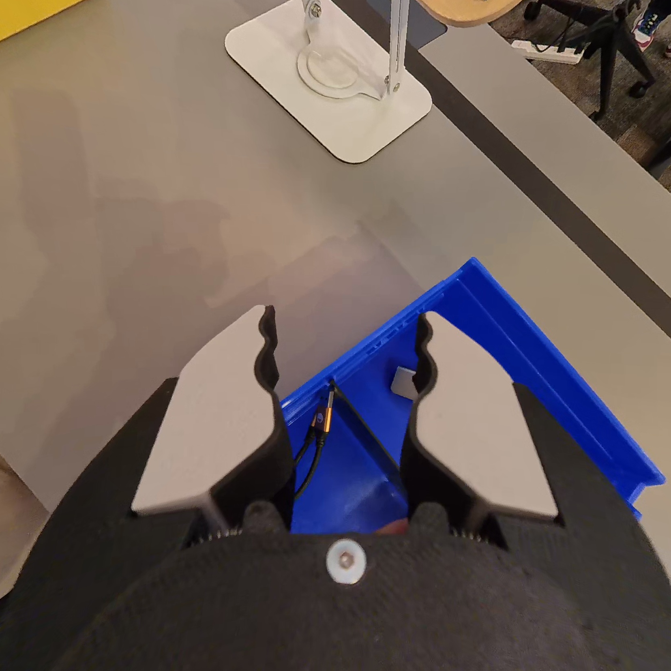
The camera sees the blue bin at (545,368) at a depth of 0.253 meters.
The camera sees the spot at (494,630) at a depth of 0.042 meters.
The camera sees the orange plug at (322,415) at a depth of 0.243 meters.
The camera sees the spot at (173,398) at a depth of 0.083 meters.
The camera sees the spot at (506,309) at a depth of 0.250 meters.
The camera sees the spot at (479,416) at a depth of 0.078 meters.
